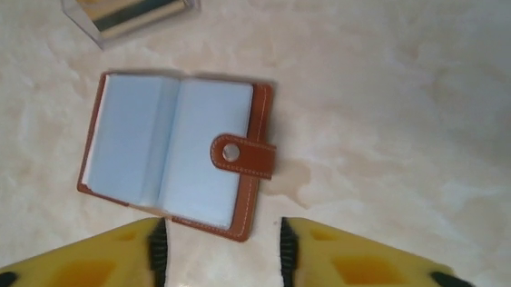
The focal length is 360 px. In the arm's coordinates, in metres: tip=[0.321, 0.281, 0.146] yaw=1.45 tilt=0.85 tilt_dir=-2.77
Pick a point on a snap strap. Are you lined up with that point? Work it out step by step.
Snap strap: at (240, 155)
Going straight down, the gripper lands at: (331, 214)
Gap right in the image ≈ -0.041 m
Gap up in the image ≈ 0.033 m
Image right, in the arm's axes = (cos(yaw), sin(yaw)) = (cos(1.45), sin(1.45)) = (0.121, 0.993)
Image up, in the arm's axes = (-sin(yaw), cos(yaw)) = (-0.993, 0.121)
Move = gap right × image right + gap up × image up = -0.041 × (0.121, 0.993) + 0.033 × (-0.993, 0.121) = (-0.038, -0.037) m
Target = tip + move = (0.321, 0.281) + (-0.038, -0.037) = (0.283, 0.244) m
Distance to move = √((-0.038)² + (-0.037)²) = 0.053 m
Lined up (within 0.02 m)? 0.053 ≥ 0.02, so no
